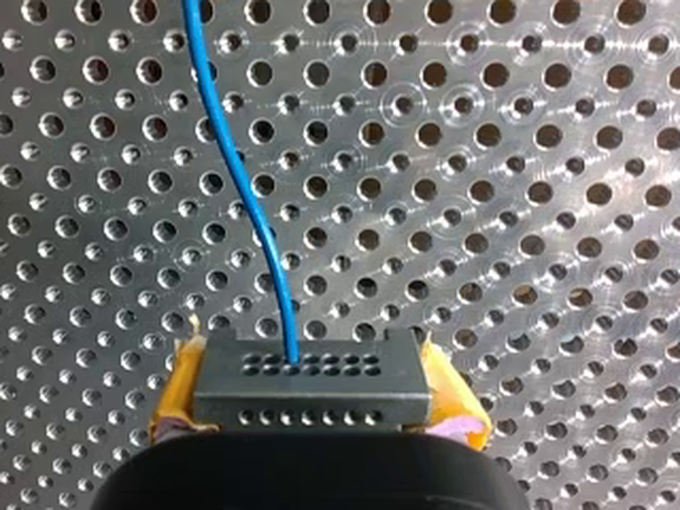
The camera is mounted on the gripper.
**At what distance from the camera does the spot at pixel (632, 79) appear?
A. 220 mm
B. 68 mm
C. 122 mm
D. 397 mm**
A

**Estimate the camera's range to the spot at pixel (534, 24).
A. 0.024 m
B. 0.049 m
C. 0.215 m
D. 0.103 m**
C

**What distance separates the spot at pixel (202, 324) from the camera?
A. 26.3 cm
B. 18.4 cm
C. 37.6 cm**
A

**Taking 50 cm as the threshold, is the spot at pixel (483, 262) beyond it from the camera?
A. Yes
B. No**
B

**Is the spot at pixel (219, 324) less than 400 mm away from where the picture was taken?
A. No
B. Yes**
B

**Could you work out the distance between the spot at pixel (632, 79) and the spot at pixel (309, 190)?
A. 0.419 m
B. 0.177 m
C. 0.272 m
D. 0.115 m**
D

